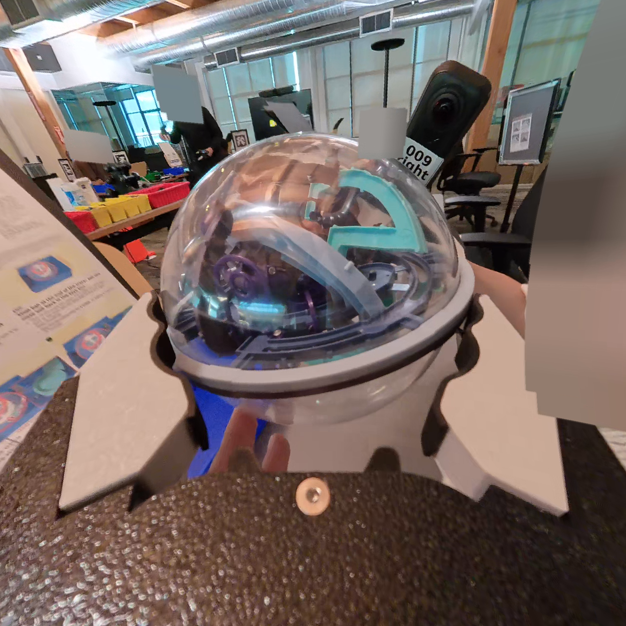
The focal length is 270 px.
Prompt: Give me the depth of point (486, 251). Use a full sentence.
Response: Point (486, 251) sits 136.3 cm from the camera.

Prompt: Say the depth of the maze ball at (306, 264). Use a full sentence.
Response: From where the picture was taken, the maze ball at (306, 264) is about 10.5 cm away.

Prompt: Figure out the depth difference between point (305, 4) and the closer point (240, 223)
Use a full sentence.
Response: The range offset of point (305, 4) beyond point (240, 223) is 430.1 cm.

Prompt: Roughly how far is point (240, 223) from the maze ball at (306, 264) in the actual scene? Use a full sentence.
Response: Point (240, 223) and the maze ball at (306, 264) sit about 3.5 cm from each other.

